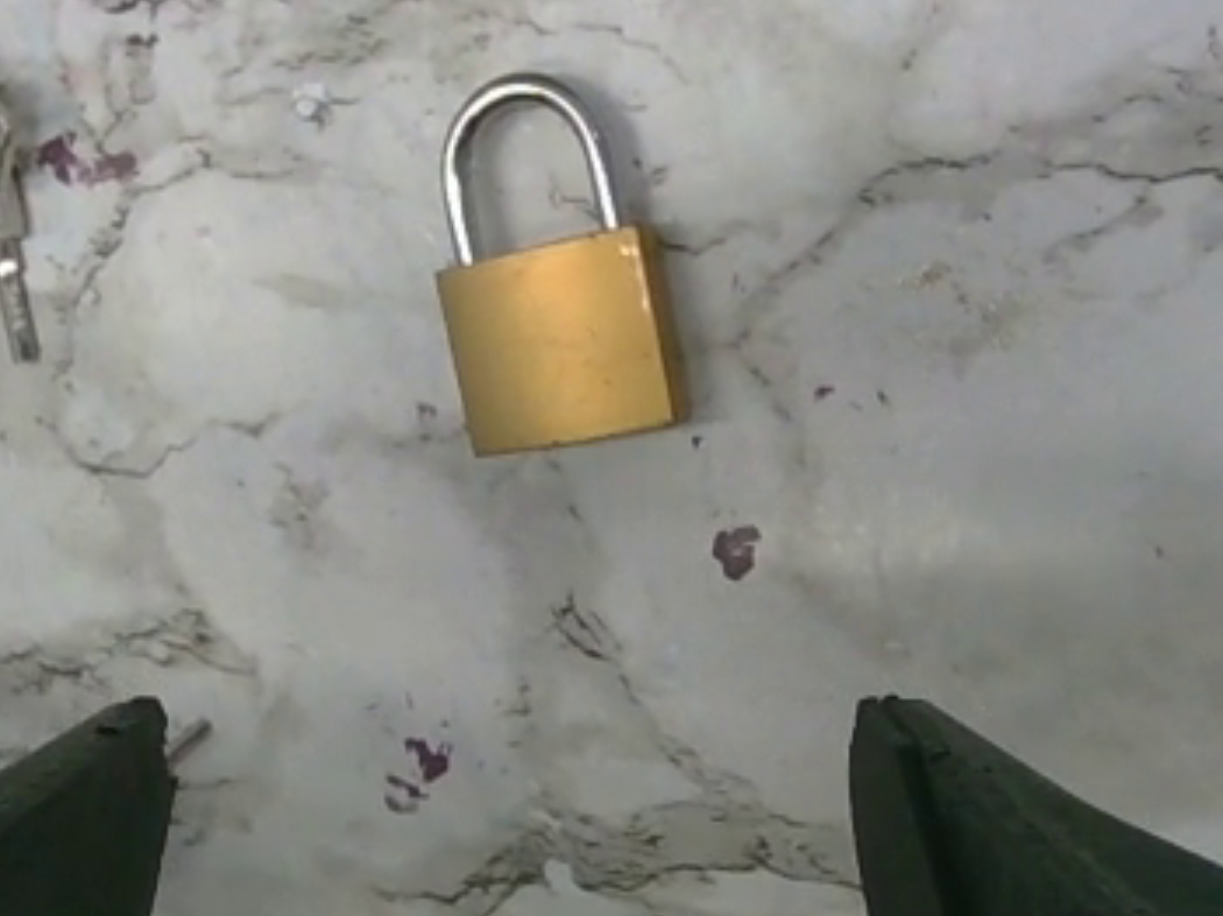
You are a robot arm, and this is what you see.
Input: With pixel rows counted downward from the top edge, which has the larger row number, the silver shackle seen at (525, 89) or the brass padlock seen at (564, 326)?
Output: The brass padlock
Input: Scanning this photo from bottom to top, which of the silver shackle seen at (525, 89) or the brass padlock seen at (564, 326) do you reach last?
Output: The silver shackle
